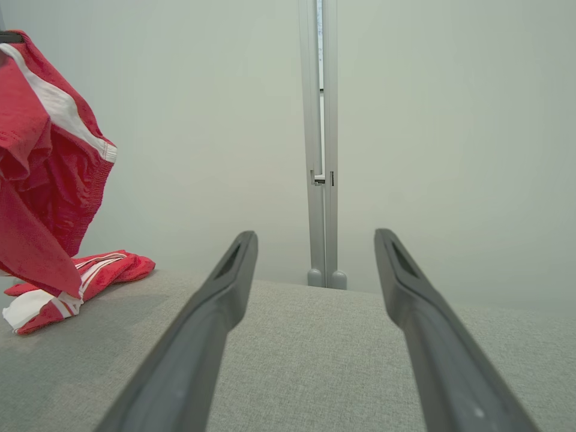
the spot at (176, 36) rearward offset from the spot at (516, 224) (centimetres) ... 15
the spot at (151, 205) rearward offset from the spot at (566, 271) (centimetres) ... 36
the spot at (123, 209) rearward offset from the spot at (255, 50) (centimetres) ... 30
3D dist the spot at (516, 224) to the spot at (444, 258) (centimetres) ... 16
